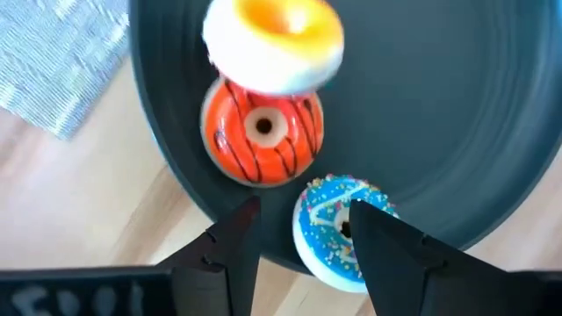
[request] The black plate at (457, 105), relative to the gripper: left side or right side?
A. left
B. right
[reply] B.
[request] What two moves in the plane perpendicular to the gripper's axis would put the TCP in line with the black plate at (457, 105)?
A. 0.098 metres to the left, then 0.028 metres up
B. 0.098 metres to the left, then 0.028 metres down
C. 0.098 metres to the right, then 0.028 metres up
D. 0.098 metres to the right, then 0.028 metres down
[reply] C.
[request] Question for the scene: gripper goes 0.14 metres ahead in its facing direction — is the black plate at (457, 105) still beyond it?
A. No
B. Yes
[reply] A.
